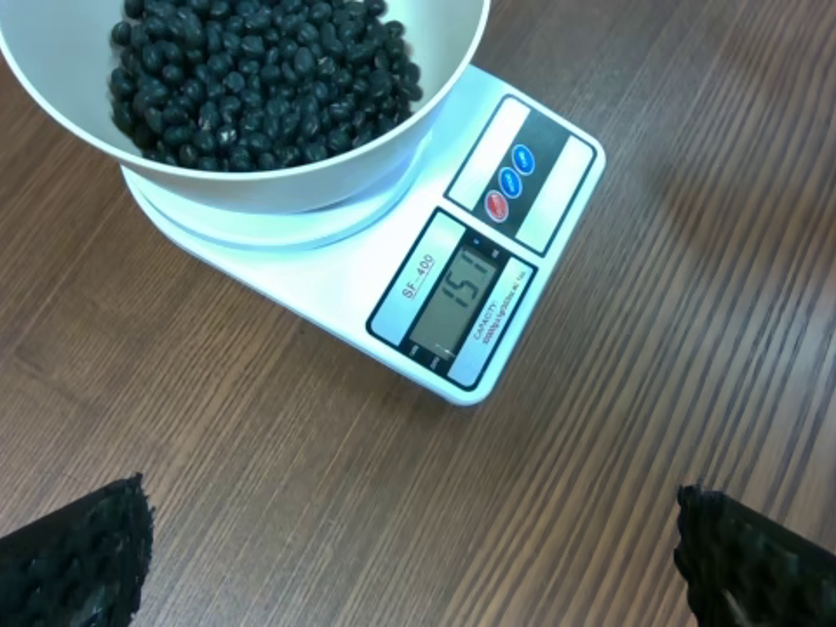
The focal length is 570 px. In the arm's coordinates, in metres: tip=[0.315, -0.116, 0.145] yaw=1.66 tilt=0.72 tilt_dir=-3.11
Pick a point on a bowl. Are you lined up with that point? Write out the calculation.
Bowl: pixel (51, 32)
Spot straight below the gripper: (406, 486)
Error right in the image ≈ -0.128 m
Error up in the image ≈ 0.153 m
Image right, in the arm's axes = (cos(yaw), sin(yaw)) = (cos(1.66), sin(1.66)) = (-0.089, 0.996)
Image up, in the arm's axes = (-sin(yaw), cos(yaw)) = (-0.996, -0.089)
Move = error right · image right + error up · image up = -0.128 · (-0.089, 0.996) + 0.153 · (-0.996, -0.089) = (-0.141, -0.141) m
Goal = tip + move = (0.315, -0.116) + (-0.141, -0.141) = (0.174, -0.257) m
Length of the move = √((-0.141)² + (-0.141)²) = 0.199 m
Lined up (within 0.02 m)? 0.199 ≥ 0.02, so no
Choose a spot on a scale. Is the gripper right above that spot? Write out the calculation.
Scale: pixel (411, 267)
Spot straight below the gripper: (406, 486)
Error right in the image ≈ 0.000 m
Error up in the image ≈ 0.095 m
Image right, in the arm's axes = (cos(yaw), sin(yaw)) = (cos(1.66), sin(1.66)) = (-0.089, 0.996)
Image up, in the arm's axes = (-sin(yaw), cos(yaw)) = (-0.996, -0.089)
Move = error right · image right + error up · image up = 0.000 · (-0.089, 0.996) + 0.095 · (-0.996, -0.089) = (-0.095, -0.008) m
Goal = tip + move = (0.315, -0.116) + (-0.095, -0.008) = (0.220, -0.124) m
Length of the move = √((-0.095)² + (-0.008)²) = 0.095 m
Lined up (within 0.02 m)? 0.095 ≥ 0.02, so no
